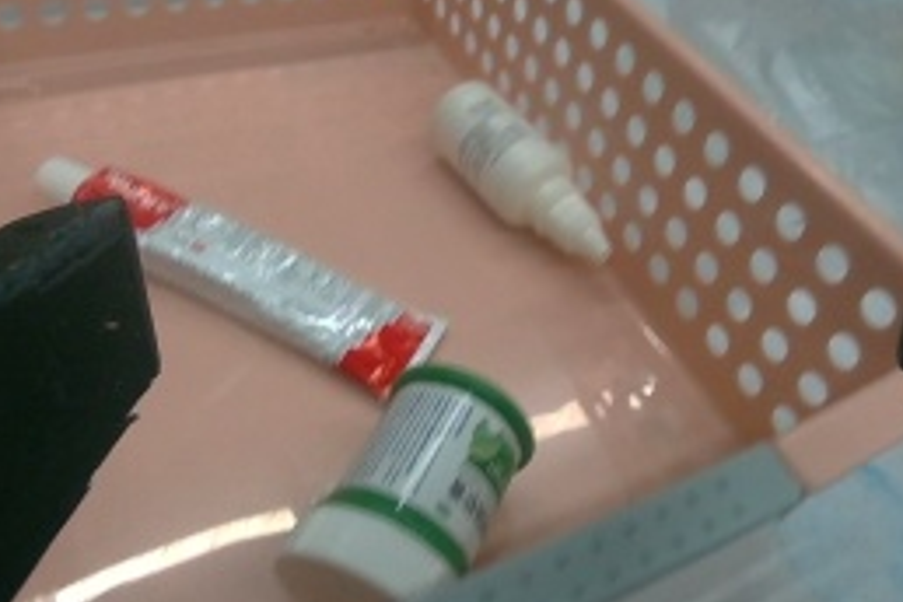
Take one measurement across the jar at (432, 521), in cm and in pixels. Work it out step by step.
Real span ≈ 3.2 cm
Opposite edges: (355, 467), (475, 551)
Span in the image = sqrt((475 - 355)^2 + (551 - 467)^2) = 146 px
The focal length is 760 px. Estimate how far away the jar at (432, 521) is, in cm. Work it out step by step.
Depth = focal length * real span / span in the image = 760 * 3.2 / 146 = 16.7 cm
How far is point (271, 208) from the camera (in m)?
0.263
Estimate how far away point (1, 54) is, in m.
0.285
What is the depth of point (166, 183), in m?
0.264
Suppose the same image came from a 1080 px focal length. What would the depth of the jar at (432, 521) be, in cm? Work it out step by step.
Depth = focal length * real span / span in the image = 1080 * 3.2 / 146 = 23.7 cm
